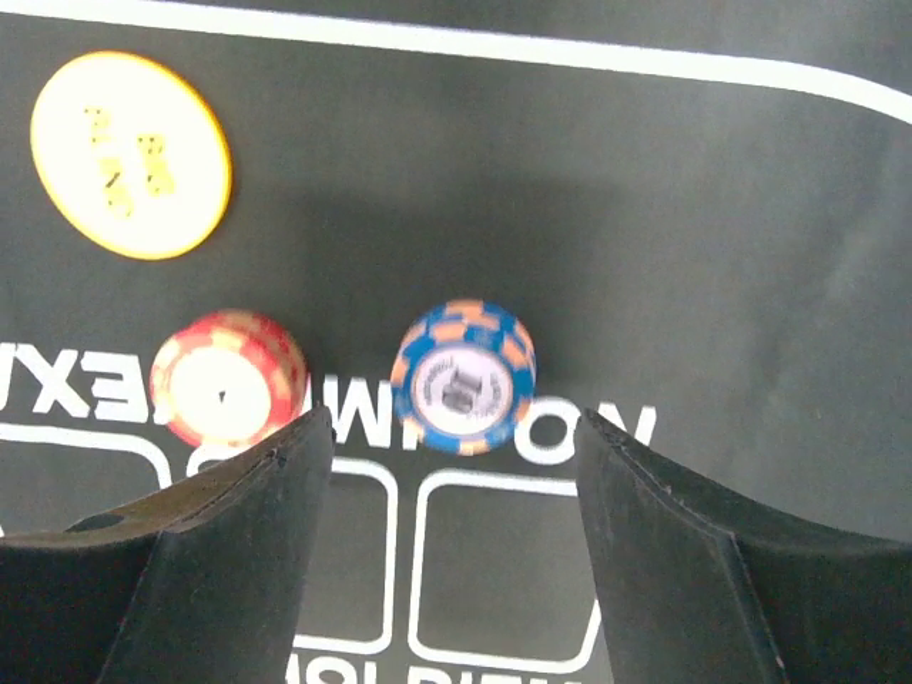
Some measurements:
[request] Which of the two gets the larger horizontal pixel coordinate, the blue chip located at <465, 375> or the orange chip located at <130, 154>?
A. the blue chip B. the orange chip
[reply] A
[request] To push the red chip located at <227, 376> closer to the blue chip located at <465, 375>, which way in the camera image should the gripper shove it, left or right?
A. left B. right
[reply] B
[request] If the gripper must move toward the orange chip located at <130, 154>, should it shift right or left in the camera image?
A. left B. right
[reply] A
